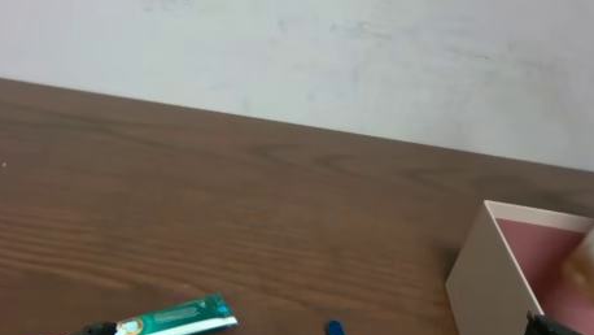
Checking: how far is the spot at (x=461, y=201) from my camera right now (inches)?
about 19.5 in
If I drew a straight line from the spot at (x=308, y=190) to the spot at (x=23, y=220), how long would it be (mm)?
about 264 mm
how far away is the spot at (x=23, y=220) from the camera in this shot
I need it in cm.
about 35.4 cm
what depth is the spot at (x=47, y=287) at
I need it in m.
about 0.297 m
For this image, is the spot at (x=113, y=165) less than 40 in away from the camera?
yes
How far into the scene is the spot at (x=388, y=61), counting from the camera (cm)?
about 56.9 cm
